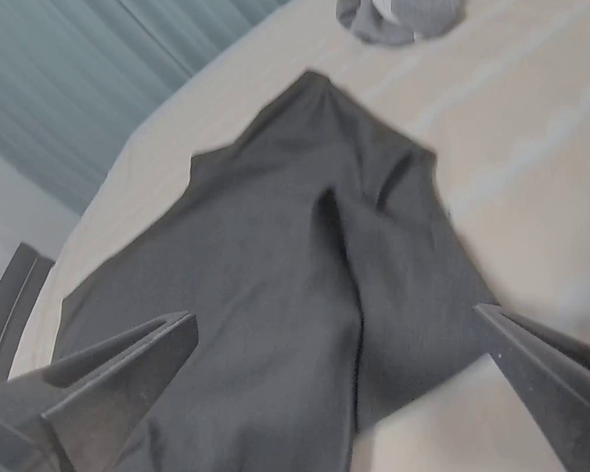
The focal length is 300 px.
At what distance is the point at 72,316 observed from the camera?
44.8cm

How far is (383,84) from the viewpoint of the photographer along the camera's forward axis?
24.0 cm

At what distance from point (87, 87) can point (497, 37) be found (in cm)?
201.2

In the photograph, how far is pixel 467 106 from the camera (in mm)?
170

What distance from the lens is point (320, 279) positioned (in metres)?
0.180

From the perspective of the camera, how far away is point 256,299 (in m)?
0.206

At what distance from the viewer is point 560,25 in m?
0.137

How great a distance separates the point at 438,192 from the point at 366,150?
0.064m

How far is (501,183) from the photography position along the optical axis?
0.136 m

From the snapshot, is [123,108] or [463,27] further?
[123,108]

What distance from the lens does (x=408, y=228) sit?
155mm

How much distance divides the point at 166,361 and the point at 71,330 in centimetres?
48.1

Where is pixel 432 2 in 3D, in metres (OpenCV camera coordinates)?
(0.124, -0.208, 0.202)

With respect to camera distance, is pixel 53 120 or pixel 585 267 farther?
pixel 53 120

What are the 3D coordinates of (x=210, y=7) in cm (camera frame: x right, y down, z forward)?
(-43.1, -104.3, 113.7)

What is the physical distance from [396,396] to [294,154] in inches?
7.84

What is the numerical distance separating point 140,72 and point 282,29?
3.789 ft

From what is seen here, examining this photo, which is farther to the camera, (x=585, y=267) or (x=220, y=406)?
(x=220, y=406)

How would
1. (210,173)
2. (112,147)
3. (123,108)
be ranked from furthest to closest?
(112,147)
(123,108)
(210,173)

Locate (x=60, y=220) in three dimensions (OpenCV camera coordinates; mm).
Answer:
(-1931, -35, 2180)

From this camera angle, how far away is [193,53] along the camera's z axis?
4.305 ft

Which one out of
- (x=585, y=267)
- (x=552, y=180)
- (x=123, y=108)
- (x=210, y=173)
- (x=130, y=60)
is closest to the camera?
(x=585, y=267)

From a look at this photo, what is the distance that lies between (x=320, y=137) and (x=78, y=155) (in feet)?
7.452
